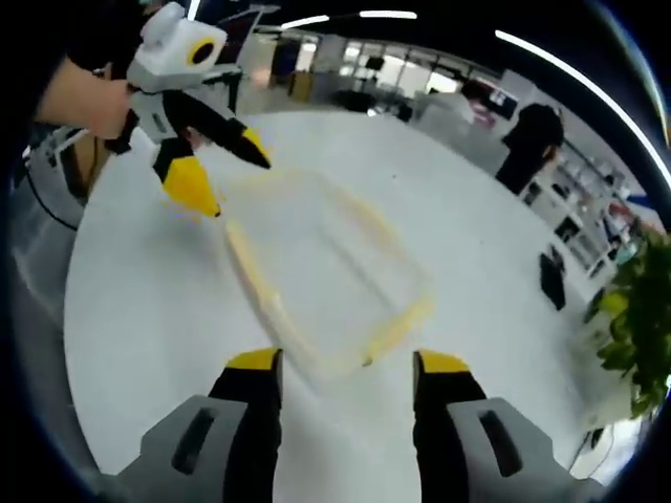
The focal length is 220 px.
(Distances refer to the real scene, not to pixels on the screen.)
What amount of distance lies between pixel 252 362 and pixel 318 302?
113 millimetres

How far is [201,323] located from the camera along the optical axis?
0.504 ft

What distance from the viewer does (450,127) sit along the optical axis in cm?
82.3

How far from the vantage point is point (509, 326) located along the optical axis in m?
0.223

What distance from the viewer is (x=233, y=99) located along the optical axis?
0.637 m

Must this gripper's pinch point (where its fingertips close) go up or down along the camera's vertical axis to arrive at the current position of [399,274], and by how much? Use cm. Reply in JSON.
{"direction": "up", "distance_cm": 3.4}

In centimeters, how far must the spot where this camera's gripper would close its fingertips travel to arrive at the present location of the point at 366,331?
6.1

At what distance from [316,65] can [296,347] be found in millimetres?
5886

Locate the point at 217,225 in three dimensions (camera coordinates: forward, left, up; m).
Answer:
(0.228, 0.148, 0.034)

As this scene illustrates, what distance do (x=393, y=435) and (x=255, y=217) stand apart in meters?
0.266

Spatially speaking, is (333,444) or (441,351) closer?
(333,444)

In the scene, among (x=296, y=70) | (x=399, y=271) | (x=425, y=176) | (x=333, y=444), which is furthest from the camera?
(x=296, y=70)

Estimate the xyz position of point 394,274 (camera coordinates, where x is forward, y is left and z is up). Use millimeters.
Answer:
(240, -55, -21)

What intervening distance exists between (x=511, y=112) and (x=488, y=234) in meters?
3.018

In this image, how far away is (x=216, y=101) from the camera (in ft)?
0.511

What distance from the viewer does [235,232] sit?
22.9cm

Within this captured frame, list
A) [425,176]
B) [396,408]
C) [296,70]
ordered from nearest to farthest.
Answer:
[396,408] < [425,176] < [296,70]

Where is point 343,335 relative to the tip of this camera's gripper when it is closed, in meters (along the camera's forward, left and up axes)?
(0.052, 0.012, -0.013)

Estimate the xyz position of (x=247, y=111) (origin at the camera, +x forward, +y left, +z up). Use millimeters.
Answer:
(2978, 1658, 2460)

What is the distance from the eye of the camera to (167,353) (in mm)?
125

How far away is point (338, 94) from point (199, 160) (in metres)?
5.119

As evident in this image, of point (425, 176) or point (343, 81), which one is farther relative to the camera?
point (343, 81)

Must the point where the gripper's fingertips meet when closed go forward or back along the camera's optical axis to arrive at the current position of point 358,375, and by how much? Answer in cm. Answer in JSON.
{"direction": "forward", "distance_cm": 3.1}

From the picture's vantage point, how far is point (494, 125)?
2091mm

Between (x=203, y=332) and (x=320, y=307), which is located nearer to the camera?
(x=203, y=332)

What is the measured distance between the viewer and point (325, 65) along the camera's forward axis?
3.815 meters
